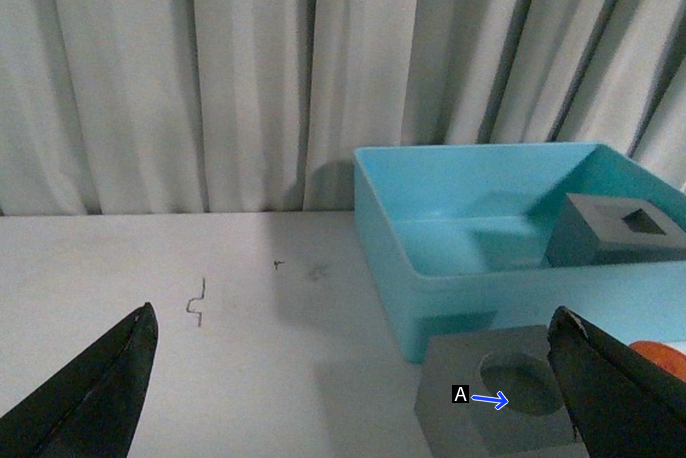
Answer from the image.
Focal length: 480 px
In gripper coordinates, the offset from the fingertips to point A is 12 cm right, 19 cm down and 13 cm forward.
